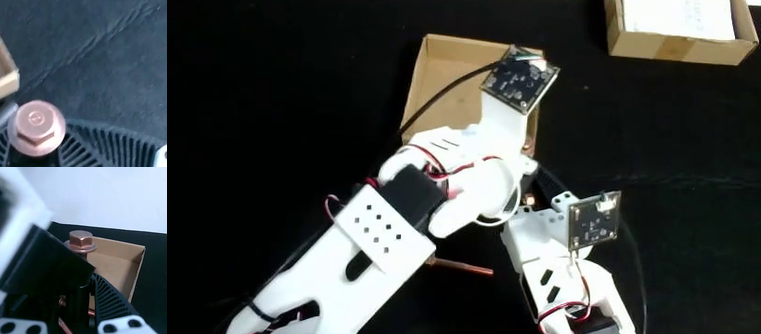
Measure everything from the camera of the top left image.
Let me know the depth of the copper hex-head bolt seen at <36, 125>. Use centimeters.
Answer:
about 10.0 centimeters
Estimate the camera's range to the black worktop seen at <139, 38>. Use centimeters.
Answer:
about 31.7 centimeters
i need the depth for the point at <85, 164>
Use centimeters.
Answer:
about 9.4 centimeters
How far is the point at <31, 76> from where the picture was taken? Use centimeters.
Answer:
about 27.1 centimeters
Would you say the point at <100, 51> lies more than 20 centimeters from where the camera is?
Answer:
yes
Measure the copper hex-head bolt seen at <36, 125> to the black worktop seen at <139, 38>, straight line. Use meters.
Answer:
about 0.242 meters
